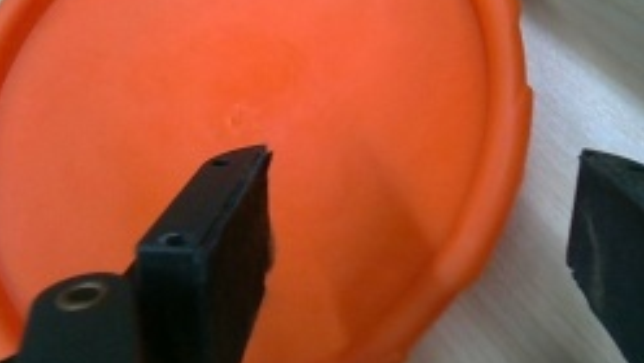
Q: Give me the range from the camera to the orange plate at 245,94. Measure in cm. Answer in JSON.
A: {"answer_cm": 15}
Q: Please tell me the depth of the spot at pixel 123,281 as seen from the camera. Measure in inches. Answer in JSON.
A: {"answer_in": 3}
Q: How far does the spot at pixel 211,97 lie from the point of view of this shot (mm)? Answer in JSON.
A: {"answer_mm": 151}
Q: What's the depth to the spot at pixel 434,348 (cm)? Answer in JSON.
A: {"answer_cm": 12}
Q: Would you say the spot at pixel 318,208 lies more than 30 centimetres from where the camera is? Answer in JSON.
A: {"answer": false}
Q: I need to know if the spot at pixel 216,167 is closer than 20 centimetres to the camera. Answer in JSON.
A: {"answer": true}
